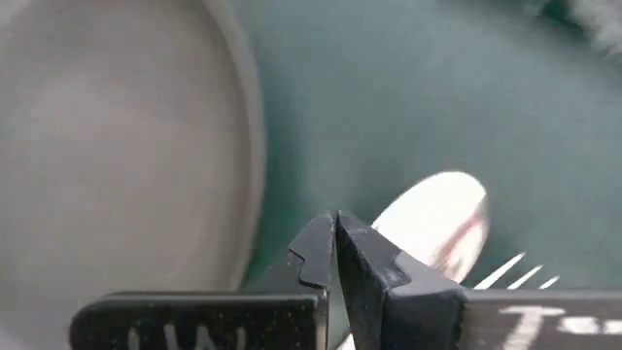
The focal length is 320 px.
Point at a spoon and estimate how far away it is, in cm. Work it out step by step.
Position in the image: (437, 219)
Edge pixels: (405, 191), (484, 244)
Size in pixels = sqrt((484 - 405)^2 + (244 - 191)^2) = 95 px
Physical size: about 4.2 cm
Distance = focal length * physical size / size in pixels = 320 * 4.2 / 95 = 14.1 cm
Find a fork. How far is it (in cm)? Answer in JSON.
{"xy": [501, 273], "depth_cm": 13.9}
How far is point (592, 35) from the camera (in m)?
0.141
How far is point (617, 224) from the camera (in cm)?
13.3
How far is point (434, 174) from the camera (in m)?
0.149
